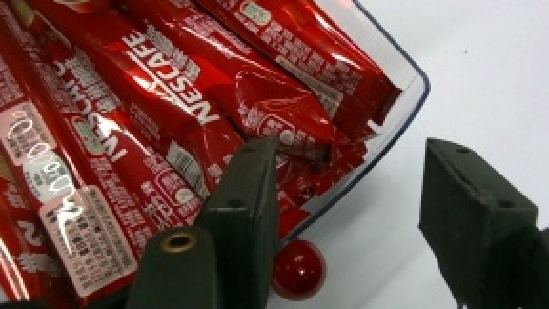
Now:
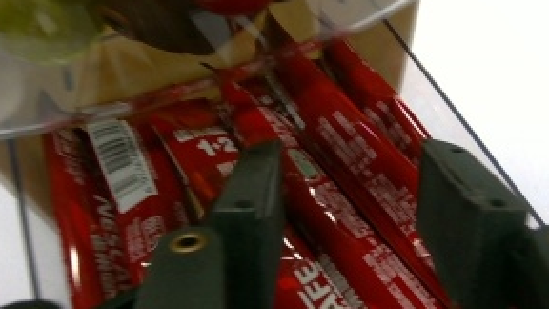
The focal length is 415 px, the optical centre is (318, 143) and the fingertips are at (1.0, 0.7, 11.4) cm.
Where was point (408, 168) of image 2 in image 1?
out of view
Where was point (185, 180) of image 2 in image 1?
out of view
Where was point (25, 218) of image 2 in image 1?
out of view
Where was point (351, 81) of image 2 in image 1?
out of view
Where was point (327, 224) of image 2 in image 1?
[149, 0]
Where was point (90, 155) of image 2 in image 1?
out of view
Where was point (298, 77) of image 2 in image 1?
out of view
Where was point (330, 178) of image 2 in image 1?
out of view
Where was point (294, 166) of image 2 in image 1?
out of view
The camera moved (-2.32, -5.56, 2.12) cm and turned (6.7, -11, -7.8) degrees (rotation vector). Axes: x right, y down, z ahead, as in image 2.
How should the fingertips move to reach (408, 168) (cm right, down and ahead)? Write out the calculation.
In image 1: out of view, so can't triangulate
Estimated depth ≈ 12.6 cm
Right of the camera = (x - centre x) · depth / focal length = (408 - 318) · 12.6 / 415 = 2.7 cm
Down from the camera = (y - centre y) · depth / focal length = (168 - 143) · 12.6 / 415 = 0.8 cm
Offset = (right, down, depth) - fingertips = (2.7, 0.8, 12.6) - (1.0, 0.7, 11.4) = (1.7, 0.1, 1.2) cm
Between the fingers? maybe
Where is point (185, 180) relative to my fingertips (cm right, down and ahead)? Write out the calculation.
In image 1: out of view, so can't triangulate
Estimated depth ≈ 12.5 cm
Right of the camera = (x - centre x) · depth / focal length = (185 - 318) · 12.5 / 415 = -4.0 cm
Down from the camera = (y - centre y) · depth / focal length = (180 - 143) · 12.5 / 415 = 1.1 cm
Offset = (right, down, depth) - fingertips = (-4.0, 1.1, 12.5) - (1.0, 0.7, 11.4) = (-5.0, 0.4, 1.1) cm
Between the fingers? maybe
